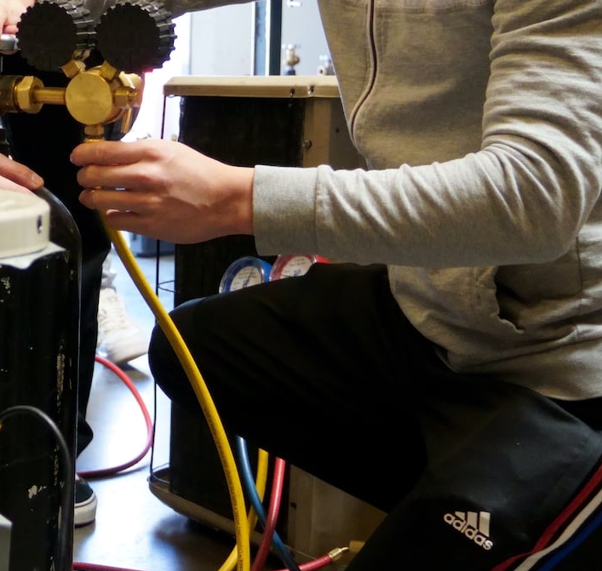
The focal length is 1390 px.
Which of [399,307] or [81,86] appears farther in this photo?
[399,307]

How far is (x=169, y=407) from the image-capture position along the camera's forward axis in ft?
8.53

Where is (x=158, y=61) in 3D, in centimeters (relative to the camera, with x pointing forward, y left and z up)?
(111, 11, 18)

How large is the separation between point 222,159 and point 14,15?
0.64m

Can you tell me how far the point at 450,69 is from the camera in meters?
1.30

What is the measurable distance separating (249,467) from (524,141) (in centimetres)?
81

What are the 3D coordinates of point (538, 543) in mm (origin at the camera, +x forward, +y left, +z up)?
(1276, -212, -231)

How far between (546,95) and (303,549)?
841 millimetres

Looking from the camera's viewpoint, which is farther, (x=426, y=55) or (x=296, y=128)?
(x=296, y=128)

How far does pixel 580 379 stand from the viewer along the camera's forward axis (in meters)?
1.30

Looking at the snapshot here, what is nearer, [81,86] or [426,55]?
[81,86]

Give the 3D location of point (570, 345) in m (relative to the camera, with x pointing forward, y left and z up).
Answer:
(1.30, -0.25, -0.05)

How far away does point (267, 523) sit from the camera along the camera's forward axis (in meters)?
1.59

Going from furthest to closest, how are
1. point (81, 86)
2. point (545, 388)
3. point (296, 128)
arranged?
1. point (296, 128)
2. point (545, 388)
3. point (81, 86)

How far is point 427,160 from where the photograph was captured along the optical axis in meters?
1.32

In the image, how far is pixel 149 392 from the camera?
2.95 meters

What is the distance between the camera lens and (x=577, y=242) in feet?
4.21

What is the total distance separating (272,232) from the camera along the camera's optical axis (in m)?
1.17

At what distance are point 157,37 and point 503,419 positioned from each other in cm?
47

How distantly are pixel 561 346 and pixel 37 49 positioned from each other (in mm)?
550

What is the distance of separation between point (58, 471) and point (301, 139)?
2.49 feet

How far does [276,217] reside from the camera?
1.16 metres

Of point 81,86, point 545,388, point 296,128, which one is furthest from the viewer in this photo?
point 296,128
